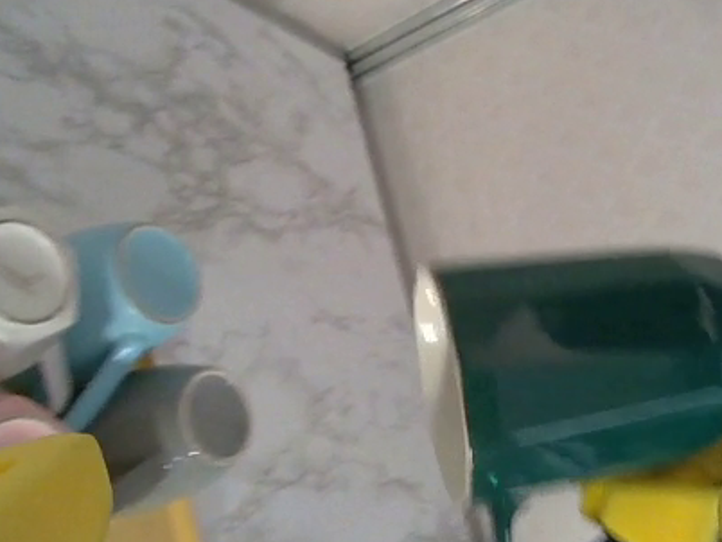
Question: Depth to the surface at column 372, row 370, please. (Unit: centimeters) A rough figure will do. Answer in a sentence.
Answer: In camera coordinates, the surface at column 372, row 370 has a depth of 72 cm.

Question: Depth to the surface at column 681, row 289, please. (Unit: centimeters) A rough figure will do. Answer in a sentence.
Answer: In camera coordinates, the surface at column 681, row 289 has a depth of 22 cm.

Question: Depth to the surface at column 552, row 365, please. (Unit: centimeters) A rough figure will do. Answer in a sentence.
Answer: In camera coordinates, the surface at column 552, row 365 has a depth of 21 cm.

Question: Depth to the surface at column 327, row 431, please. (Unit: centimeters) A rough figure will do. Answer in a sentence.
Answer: In camera coordinates, the surface at column 327, row 431 has a depth of 63 cm.

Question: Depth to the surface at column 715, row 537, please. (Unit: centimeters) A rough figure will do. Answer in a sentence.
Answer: In camera coordinates, the surface at column 715, row 537 has a depth of 22 cm.

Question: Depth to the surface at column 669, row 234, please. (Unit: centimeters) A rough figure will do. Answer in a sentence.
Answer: In camera coordinates, the surface at column 669, row 234 has a depth of 76 cm.

